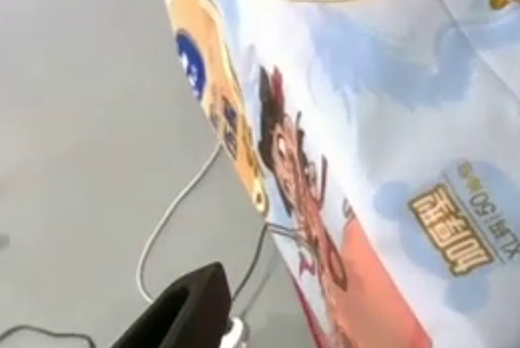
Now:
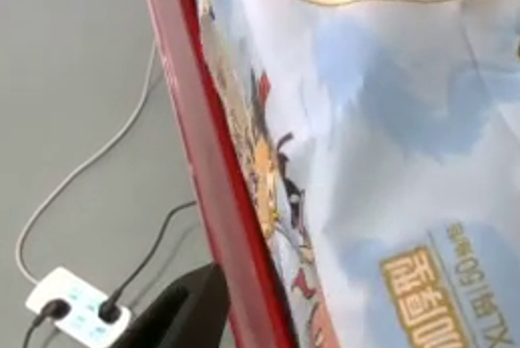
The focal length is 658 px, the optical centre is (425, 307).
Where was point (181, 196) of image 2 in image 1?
hidden
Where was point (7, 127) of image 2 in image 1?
[114, 168]
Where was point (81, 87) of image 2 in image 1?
[172, 120]
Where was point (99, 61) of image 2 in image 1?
[184, 92]
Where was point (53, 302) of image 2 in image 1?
hidden
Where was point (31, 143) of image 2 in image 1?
[136, 179]
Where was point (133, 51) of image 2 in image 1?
hidden
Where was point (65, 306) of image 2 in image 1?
hidden
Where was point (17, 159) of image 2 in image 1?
[126, 195]
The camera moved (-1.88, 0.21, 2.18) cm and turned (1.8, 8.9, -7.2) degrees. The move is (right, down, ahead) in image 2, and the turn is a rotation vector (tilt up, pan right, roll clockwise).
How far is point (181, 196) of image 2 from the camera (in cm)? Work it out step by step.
In image 1: hidden, so can't triangulate
Depth by eye ≈ 122.4 cm
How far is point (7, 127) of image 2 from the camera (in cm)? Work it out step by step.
In image 1: (114, 168)
Lens distortion: small
Without the rotation = (114, 168) rotated by (-1.8, -8.9, 7.2) degrees = (2, 130)
Disparity in x = 2 - 7 = -5 px, too small to triangulate
Depth by eye ≈ 130.8 cm
